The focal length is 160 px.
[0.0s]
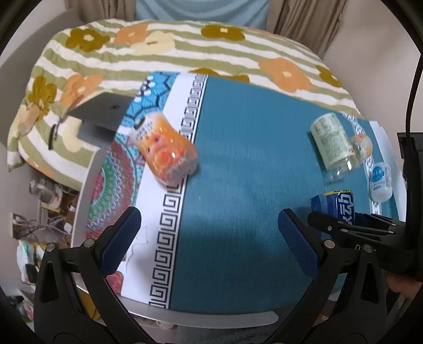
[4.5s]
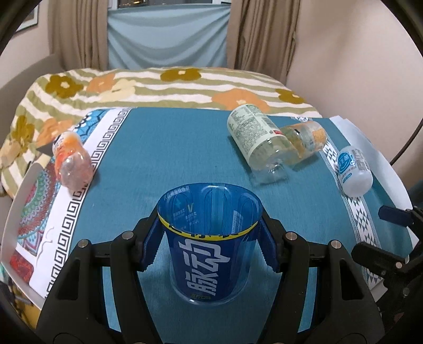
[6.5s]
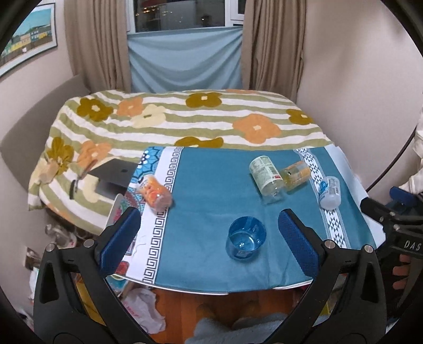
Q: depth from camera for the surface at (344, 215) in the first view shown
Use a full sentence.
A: The distance between the camera and the surface at (344, 215) in the first view shown comes out to 5.0 inches.
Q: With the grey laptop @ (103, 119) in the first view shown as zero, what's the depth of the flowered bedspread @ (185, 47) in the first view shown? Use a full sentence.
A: How much farther the flowered bedspread @ (185, 47) in the first view shown is than the grey laptop @ (103, 119) in the first view shown from the camera: 11.1 inches.
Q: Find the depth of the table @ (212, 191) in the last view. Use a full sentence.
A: From the lens, the table @ (212, 191) in the last view is about 16.1 inches away.
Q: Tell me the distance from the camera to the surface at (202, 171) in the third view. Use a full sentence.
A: From where the picture was taken, the surface at (202, 171) in the third view is about 17.9 inches away.
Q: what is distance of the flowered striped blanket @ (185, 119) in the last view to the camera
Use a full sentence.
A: The camera sees the flowered striped blanket @ (185, 119) in the last view at a depth of 38.7 inches.
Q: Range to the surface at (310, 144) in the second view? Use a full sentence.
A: The range from the camera to the surface at (310, 144) in the second view is 8.1 inches.
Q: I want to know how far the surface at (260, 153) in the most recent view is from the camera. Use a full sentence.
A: The camera sees the surface at (260, 153) in the most recent view at a depth of 20.0 inches.
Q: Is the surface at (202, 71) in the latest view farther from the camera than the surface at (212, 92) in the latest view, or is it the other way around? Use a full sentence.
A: Out of the surface at (202, 71) in the latest view and the surface at (212, 92) in the latest view, the one further from the camera is the surface at (202, 71) in the latest view.
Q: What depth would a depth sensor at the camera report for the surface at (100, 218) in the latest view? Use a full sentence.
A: The depth at the surface at (100, 218) in the latest view is 22.9 inches.
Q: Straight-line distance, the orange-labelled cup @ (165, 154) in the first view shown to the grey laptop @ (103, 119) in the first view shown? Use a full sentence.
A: The 3D distance between the orange-labelled cup @ (165, 154) in the first view shown and the grey laptop @ (103, 119) in the first view shown comes to 13.2 inches.
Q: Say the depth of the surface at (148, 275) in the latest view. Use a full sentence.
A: The surface at (148, 275) in the latest view is at a depth of 9.9 inches.
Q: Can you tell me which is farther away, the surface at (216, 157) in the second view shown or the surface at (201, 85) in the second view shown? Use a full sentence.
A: Of the surface at (216, 157) in the second view shown and the surface at (201, 85) in the second view shown, the one with the larger depth is the surface at (201, 85) in the second view shown.
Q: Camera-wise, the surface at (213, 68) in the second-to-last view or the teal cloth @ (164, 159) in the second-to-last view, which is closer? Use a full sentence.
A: Between the teal cloth @ (164, 159) in the second-to-last view and the surface at (213, 68) in the second-to-last view, the nearer to the camera turns out to be the teal cloth @ (164, 159) in the second-to-last view.
